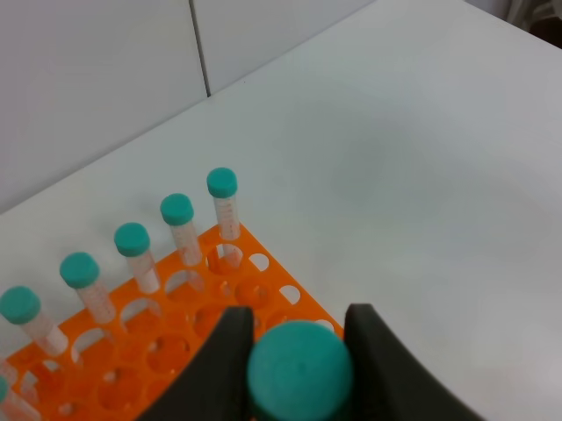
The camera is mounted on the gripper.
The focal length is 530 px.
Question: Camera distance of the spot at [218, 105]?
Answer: 60.4 centimeters.

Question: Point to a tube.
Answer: [300, 373]

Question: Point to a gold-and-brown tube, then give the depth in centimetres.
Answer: Not in view.

